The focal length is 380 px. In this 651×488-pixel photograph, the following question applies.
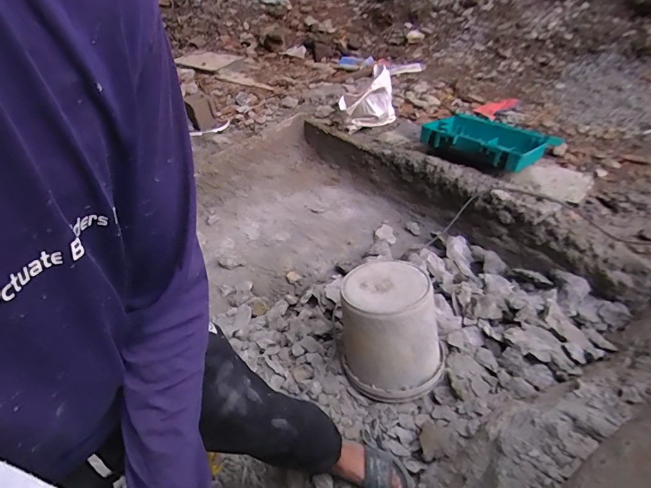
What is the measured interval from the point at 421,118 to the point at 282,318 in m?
1.78

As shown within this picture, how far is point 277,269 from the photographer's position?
1777 millimetres

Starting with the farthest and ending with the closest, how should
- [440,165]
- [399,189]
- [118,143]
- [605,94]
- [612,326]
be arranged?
[605,94], [399,189], [440,165], [612,326], [118,143]

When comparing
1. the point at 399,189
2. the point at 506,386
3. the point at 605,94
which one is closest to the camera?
the point at 506,386

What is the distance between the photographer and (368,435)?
43.47 inches

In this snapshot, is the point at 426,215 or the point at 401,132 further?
the point at 401,132

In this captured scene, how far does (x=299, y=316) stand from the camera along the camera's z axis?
1.51m

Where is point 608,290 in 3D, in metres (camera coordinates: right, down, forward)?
(0.931, 0.153, 1.339)

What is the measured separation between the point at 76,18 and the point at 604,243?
5.520ft

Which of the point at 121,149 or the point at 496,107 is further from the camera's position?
the point at 496,107

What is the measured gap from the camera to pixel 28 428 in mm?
262

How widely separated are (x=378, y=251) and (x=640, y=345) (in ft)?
3.02

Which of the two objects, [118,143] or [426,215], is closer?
[118,143]

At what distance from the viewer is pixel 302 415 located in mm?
688

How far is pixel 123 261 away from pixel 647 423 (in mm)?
550

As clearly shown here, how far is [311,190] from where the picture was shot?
7.334ft

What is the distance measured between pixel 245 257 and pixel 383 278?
86.5cm

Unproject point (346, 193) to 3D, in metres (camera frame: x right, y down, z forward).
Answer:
(0.111, -0.282, 2.175)

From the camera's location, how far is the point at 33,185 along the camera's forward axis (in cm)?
18.7

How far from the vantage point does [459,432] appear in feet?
3.56

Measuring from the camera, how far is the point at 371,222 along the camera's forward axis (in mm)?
1992

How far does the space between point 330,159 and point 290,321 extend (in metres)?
1.23

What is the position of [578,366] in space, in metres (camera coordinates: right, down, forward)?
(0.743, 0.362, 1.188)
